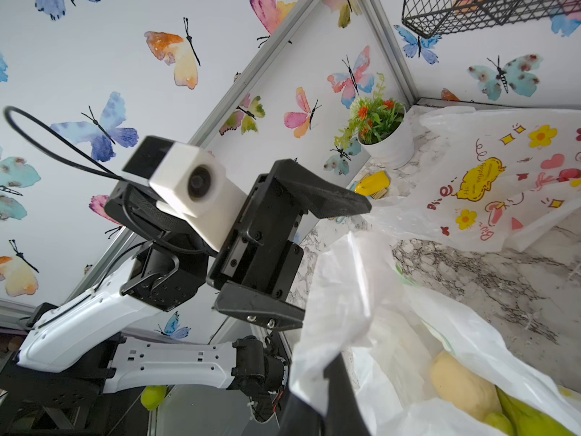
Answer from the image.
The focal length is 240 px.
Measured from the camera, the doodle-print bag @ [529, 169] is 13.8 inches away.
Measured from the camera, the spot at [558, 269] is 12.7 inches away.
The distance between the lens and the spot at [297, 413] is 2.5 inches.
